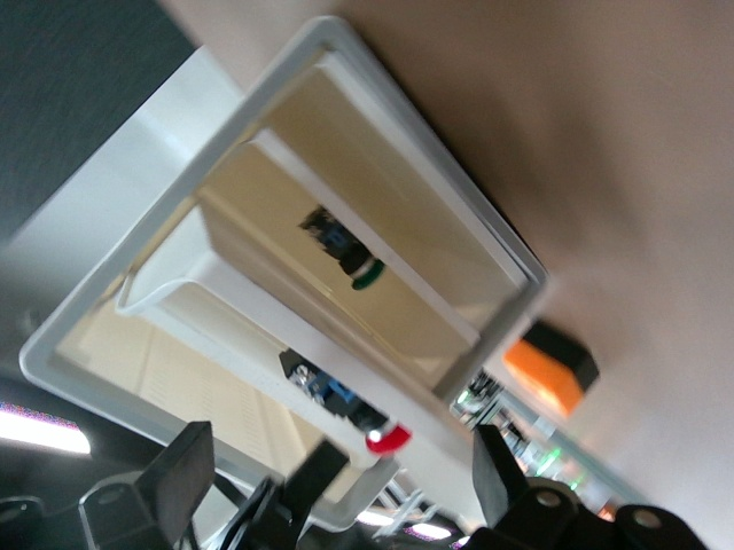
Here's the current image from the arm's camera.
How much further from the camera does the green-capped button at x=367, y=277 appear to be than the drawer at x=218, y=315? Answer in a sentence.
I'd say 7.4 centimetres.

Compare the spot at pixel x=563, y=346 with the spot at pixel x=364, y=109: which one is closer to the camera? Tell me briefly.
The spot at pixel x=364, y=109, I think.

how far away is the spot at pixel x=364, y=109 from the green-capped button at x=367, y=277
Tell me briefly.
Around 14.1 centimetres.

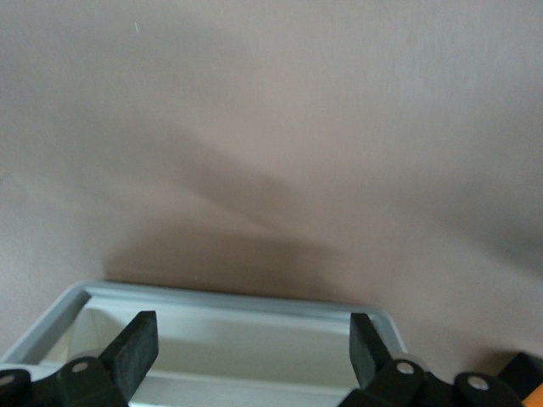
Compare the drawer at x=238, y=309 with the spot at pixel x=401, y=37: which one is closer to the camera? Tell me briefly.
The spot at pixel x=401, y=37, I think.

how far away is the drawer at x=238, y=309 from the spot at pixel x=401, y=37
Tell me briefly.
Around 24.1 centimetres.

